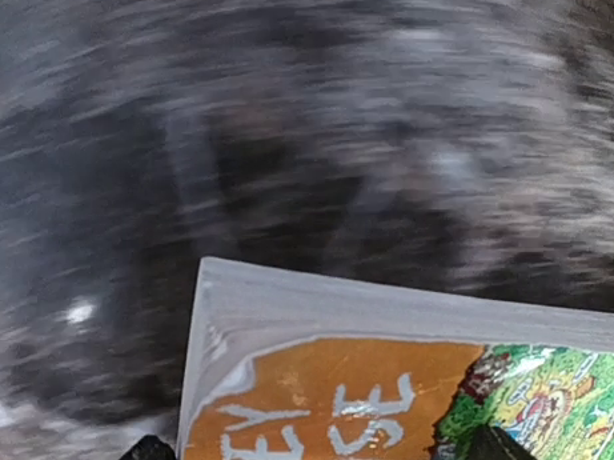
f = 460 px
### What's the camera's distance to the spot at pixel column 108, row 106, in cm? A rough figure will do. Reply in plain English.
The spot at pixel column 108, row 106 sits 8 cm from the camera.

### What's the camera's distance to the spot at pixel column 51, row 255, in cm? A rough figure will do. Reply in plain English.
The spot at pixel column 51, row 255 sits 9 cm from the camera.

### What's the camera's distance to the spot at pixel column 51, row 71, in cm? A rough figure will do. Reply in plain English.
The spot at pixel column 51, row 71 sits 8 cm from the camera.

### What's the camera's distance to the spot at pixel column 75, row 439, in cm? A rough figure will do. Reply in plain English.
The spot at pixel column 75, row 439 sits 10 cm from the camera.

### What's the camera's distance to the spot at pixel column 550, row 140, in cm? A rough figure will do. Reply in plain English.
The spot at pixel column 550, row 140 sits 10 cm from the camera.

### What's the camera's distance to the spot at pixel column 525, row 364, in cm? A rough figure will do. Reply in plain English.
The spot at pixel column 525, row 364 sits 9 cm from the camera.

